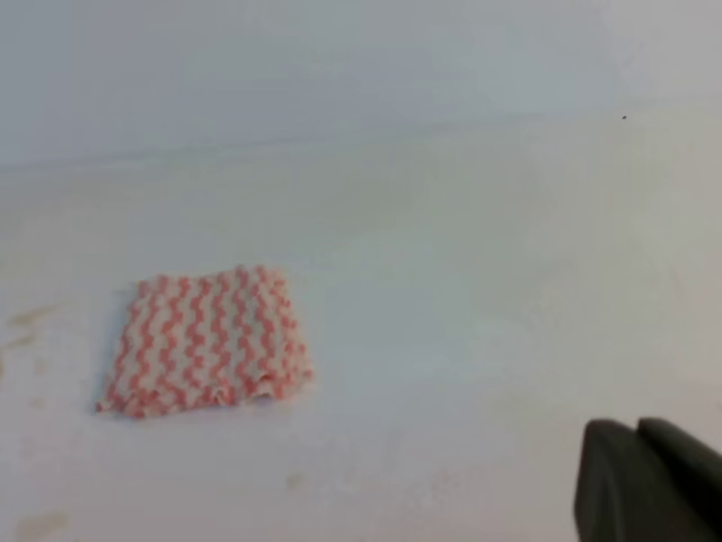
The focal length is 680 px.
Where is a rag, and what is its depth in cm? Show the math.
Pixel: (205, 337)
Edges: (118, 351), (299, 326)
Apparent span = sqrt((299 - 118)^2 + (351 - 326)^2) = 183 px
Physical span ≈ 9.7 cm
Distance = focal length * physical span / apparent span = 680 * 9.7 / 183 = 36.0 cm
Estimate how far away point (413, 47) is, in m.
0.515
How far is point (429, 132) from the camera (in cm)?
56.2
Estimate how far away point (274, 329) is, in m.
0.374
